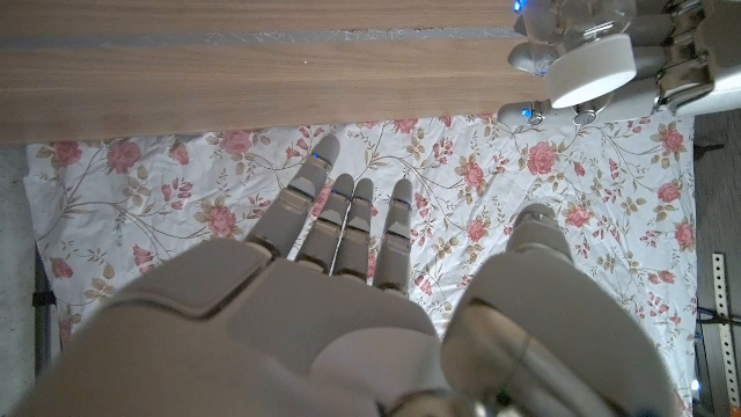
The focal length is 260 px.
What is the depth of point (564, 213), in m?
0.676
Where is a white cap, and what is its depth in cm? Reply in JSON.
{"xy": [595, 68], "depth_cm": 13.4}
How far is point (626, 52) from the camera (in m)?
0.130
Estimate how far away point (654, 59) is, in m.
0.160
